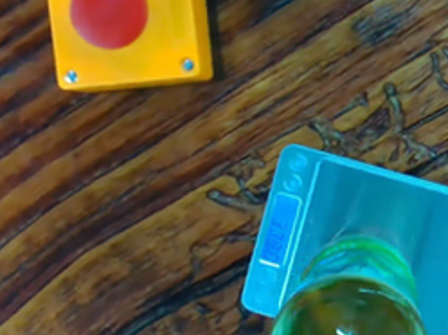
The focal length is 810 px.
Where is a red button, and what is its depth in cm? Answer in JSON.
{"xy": [110, 8], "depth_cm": 41.8}
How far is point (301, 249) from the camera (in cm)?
48.8
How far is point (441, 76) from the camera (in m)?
0.488
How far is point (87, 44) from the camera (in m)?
0.435
